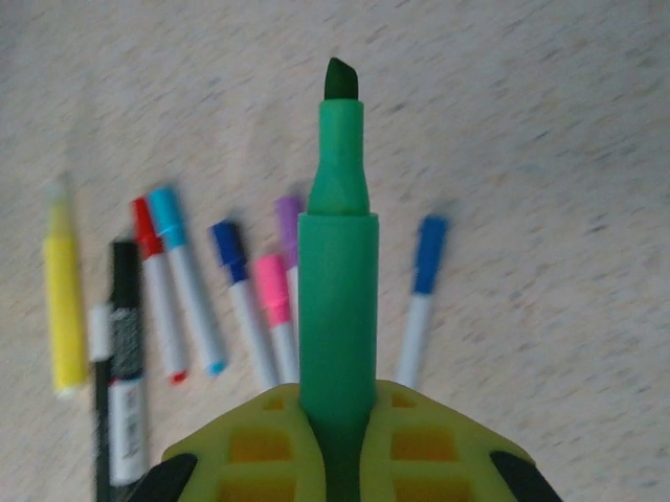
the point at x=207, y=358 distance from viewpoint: 21.9 centimetres
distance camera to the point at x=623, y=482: 16.3 centimetres
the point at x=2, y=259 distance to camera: 28.4 centimetres
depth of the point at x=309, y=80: 21.2 centimetres
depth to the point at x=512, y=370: 17.8 centimetres
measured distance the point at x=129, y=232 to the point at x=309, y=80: 14.1 centimetres
